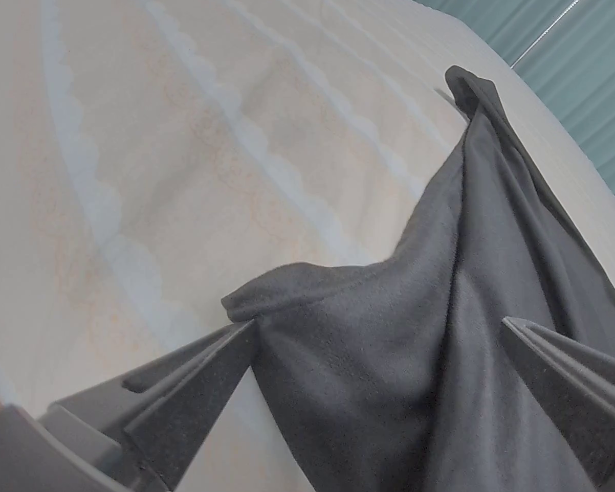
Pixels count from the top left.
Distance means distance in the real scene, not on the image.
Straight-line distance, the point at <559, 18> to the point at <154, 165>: 1.708 meters.
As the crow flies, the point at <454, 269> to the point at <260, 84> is 0.162 meters.
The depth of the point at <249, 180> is 0.122 meters.
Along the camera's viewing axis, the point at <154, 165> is 0.109 meters out.
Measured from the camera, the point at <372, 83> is 0.192 meters away.
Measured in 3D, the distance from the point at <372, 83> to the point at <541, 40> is 1.507 meters.
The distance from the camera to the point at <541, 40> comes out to 0.726 meters.
